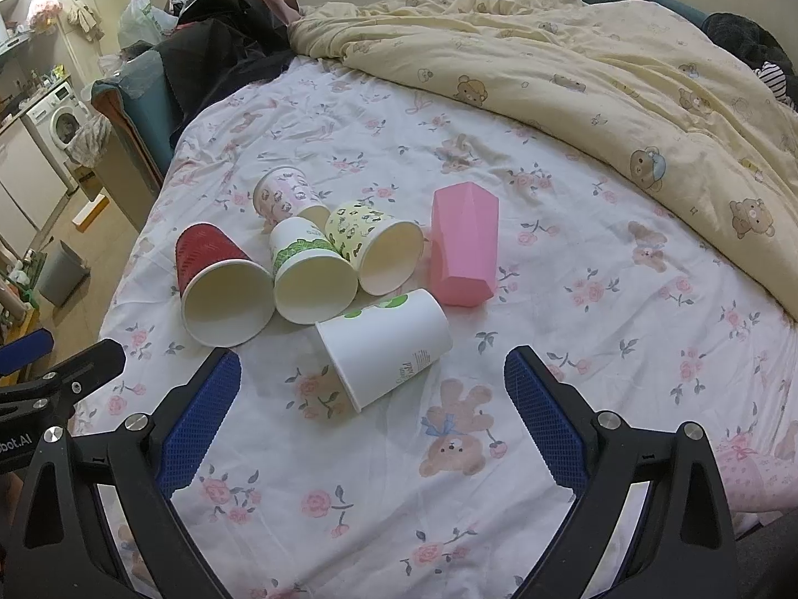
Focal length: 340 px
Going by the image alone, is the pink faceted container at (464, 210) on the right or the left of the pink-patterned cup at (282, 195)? right
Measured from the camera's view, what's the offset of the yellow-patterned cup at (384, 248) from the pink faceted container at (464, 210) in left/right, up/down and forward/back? 0.069 meters left; 0.033 meters down; 0.008 meters back
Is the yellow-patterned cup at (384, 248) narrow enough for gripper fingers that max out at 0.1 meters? yes
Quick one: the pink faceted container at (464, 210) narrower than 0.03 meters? no
